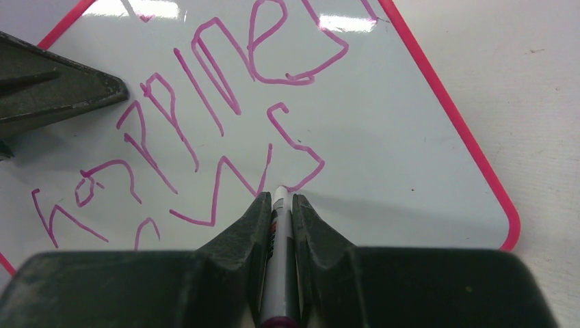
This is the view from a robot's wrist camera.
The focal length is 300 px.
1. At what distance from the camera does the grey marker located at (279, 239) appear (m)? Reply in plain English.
The depth at the grey marker located at (279, 239) is 0.106 metres.
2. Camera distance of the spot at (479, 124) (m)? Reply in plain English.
The spot at (479, 124) lies at roughly 0.241 metres from the camera.
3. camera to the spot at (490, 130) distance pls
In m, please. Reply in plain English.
The spot at (490, 130) is at a depth of 0.234 metres.
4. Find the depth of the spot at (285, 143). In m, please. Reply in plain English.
From the viewpoint of this photo, the spot at (285, 143) is 0.178 metres away.
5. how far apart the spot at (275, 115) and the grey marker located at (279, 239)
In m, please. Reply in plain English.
Measured point to point, the spot at (275, 115) and the grey marker located at (279, 239) are 0.090 metres apart.
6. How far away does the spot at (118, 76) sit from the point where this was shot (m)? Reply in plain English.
The depth at the spot at (118, 76) is 0.190 metres.
